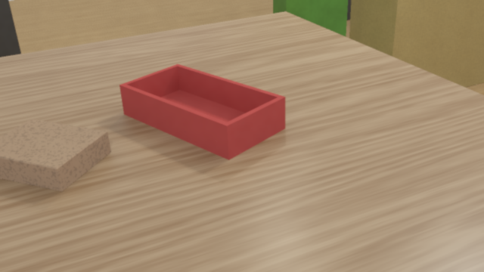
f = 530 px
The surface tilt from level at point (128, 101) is 90°.
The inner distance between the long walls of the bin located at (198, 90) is 65 mm.
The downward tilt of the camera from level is 27°.
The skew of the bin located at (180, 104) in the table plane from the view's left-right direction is 43°.
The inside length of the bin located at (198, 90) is 134 mm.
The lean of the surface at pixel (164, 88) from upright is 0°.
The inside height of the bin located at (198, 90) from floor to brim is 27 mm.
